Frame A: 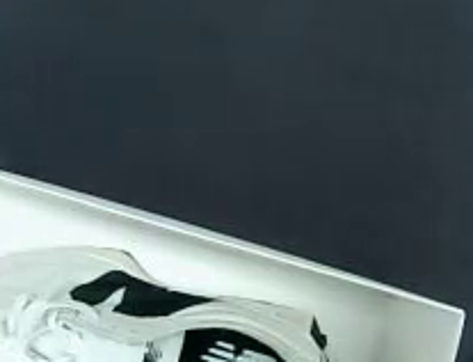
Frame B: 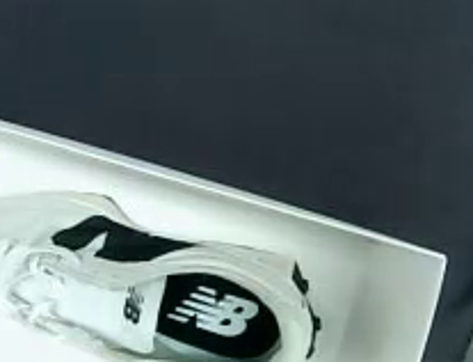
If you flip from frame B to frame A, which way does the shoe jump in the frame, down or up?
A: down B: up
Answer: A
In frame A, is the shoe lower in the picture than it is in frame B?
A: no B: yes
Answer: B
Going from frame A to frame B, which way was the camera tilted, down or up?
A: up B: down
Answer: B
